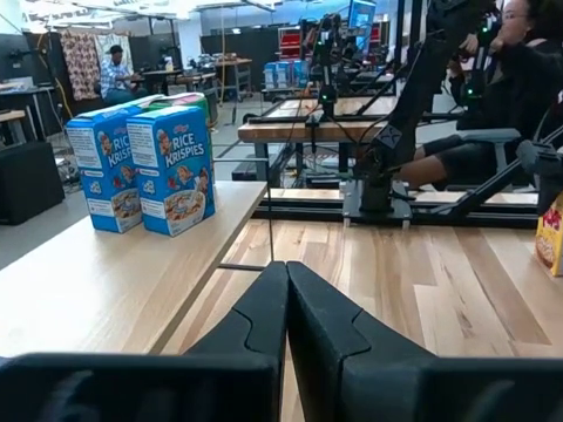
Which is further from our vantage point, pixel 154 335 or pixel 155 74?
pixel 155 74

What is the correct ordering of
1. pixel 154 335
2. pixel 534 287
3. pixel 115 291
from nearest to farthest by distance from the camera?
pixel 154 335, pixel 115 291, pixel 534 287

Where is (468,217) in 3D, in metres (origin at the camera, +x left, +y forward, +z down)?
(-0.338, 0.713, 0.012)

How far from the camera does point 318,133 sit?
1.723 meters

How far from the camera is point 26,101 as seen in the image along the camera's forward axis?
3.587 metres

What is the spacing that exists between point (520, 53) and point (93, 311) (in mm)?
1972

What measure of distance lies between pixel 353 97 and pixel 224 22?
365.5 cm

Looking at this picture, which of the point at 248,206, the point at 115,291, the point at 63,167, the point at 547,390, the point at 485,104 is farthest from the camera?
the point at 63,167

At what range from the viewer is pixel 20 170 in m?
2.977

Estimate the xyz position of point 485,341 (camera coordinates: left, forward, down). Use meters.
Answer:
(-0.229, 0.441, 0.148)

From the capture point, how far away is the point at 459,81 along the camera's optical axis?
6.279ft

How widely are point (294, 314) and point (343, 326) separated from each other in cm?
2.0

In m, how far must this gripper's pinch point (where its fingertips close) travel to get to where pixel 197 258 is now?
0.247

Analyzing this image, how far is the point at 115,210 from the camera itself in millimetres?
389

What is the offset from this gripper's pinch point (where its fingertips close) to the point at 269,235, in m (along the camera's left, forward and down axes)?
(0.027, 0.606, 0.025)

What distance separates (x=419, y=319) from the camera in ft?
1.578

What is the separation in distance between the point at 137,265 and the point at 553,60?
1997 mm

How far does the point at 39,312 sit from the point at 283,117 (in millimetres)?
1781

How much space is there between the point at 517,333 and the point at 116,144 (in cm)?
49.3

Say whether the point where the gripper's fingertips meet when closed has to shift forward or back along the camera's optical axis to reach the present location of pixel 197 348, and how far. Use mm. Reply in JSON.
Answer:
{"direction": "back", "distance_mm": 51}

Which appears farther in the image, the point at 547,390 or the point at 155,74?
the point at 155,74

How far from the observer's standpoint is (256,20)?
16.027ft

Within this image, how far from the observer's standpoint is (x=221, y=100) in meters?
5.033

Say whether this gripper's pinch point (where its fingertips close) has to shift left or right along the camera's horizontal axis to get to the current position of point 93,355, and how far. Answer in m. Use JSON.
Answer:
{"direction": "left", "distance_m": 0.020}

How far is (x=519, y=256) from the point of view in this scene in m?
0.613

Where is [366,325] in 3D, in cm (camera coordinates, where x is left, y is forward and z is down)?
(-1.5, 7.0, 2.1)
